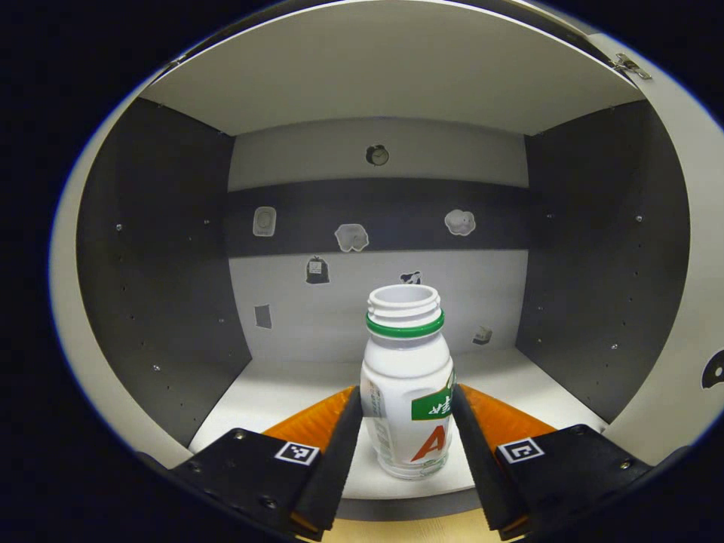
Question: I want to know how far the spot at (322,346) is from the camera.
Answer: About 382 millimetres.

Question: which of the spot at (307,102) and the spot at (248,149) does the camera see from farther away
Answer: The spot at (248,149).

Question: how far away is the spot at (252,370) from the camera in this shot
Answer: About 361 millimetres.

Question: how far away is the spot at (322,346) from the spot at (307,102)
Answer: About 418 millimetres.

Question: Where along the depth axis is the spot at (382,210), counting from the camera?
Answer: About 333 millimetres.

